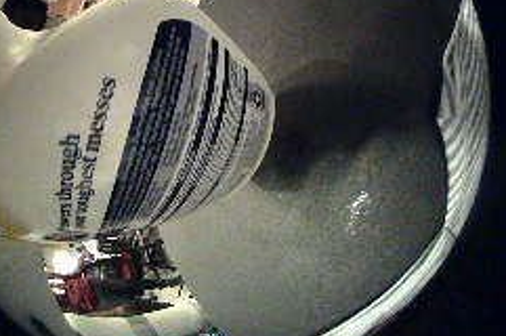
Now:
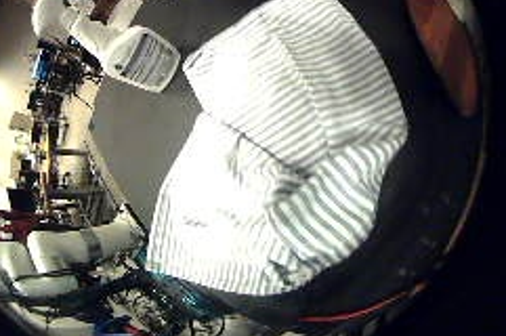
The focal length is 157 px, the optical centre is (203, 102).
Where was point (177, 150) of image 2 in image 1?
out of view
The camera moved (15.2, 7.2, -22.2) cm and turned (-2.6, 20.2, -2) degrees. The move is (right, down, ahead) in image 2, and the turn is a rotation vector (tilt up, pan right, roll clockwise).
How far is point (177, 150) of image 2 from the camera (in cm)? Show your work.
Match in image 1: out of view, so can't triangulate
Depth by eye: about 28.3 cm
